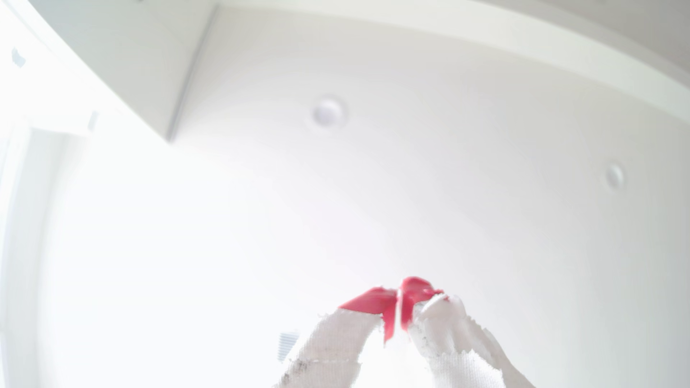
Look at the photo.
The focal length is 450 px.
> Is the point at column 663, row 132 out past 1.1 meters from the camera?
Nope.
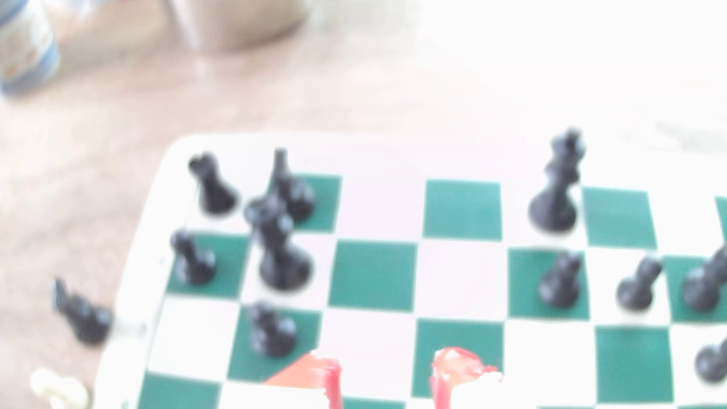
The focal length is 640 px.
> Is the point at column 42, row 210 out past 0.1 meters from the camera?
Yep.
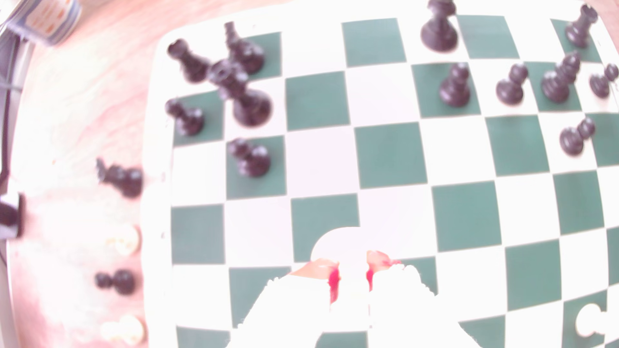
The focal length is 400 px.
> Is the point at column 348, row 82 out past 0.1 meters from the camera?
Yep.
